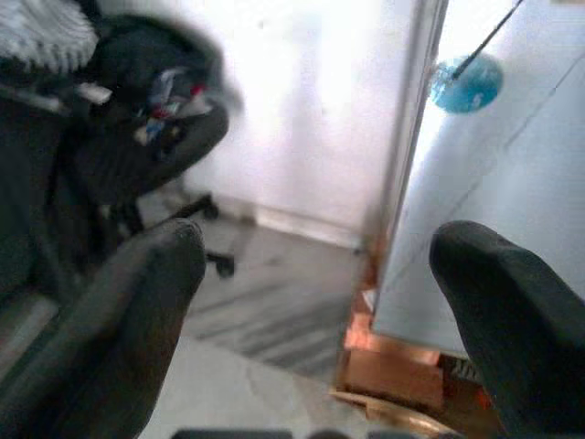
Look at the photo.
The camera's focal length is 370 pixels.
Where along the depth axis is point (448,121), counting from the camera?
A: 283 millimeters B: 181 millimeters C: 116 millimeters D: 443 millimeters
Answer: D: 443 millimeters
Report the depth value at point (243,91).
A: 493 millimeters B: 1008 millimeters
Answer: B: 1008 millimeters
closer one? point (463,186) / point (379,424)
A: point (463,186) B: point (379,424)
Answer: A: point (463,186)
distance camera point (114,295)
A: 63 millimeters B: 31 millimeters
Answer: A: 63 millimeters
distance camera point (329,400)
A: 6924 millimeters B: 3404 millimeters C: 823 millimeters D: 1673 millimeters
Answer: C: 823 millimeters
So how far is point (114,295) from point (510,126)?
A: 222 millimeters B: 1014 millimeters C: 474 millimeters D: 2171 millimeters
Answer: C: 474 millimeters
